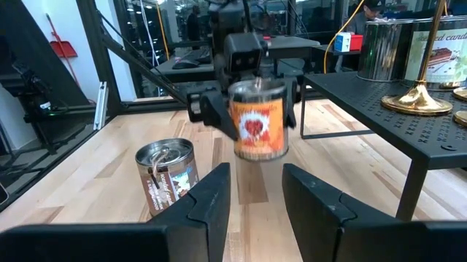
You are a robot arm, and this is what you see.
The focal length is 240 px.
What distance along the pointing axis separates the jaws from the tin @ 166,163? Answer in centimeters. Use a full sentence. Depth-wise, along the approach, the tin @ 166,163 lies in front of the fingers by 15.9 cm.
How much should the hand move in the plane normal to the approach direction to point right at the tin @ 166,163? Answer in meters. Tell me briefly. Move the gripper 0.094 m left and 0.081 m down.
